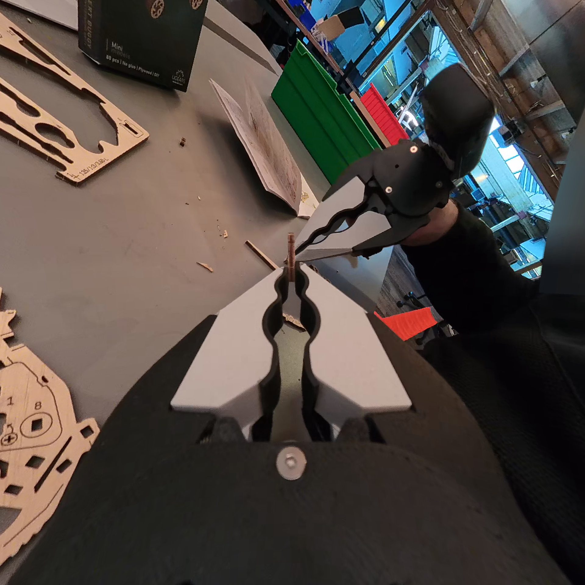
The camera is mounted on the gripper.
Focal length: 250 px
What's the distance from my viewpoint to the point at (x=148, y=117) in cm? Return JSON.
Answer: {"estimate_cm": 22}
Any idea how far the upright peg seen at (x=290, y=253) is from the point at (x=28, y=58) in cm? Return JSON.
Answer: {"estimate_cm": 21}
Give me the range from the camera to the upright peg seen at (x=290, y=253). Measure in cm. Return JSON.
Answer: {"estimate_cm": 14}
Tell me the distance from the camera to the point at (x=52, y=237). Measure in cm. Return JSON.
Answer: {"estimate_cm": 12}
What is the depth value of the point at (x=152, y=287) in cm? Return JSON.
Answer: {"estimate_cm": 15}
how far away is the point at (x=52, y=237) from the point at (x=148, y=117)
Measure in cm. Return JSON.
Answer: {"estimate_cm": 16}
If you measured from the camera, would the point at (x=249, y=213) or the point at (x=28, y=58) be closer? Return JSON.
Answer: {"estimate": "point at (x=28, y=58)"}
